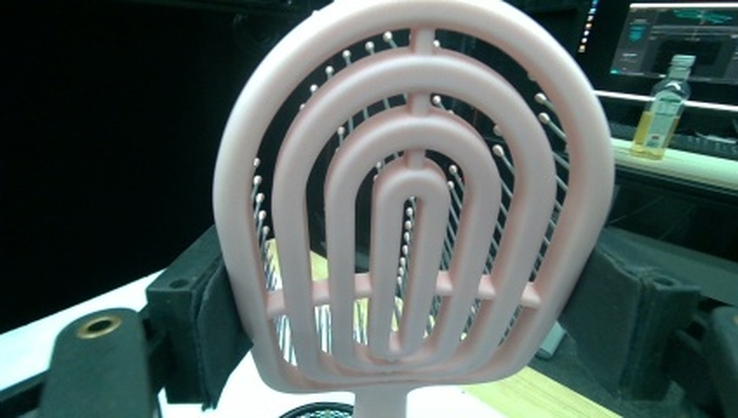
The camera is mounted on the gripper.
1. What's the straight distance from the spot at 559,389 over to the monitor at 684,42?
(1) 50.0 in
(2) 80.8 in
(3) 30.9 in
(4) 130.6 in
(1) 50.0 in
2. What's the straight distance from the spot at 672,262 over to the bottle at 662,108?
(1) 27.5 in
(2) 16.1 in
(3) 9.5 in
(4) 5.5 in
(1) 27.5 in
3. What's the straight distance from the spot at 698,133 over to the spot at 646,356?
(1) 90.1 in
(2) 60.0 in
(2) 60.0 in
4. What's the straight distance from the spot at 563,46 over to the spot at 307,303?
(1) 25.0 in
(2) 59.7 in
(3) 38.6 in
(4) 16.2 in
(2) 59.7 in
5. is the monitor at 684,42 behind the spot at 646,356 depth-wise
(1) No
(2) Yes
(2) Yes
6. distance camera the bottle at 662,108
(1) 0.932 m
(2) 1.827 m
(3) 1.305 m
(1) 0.932 m
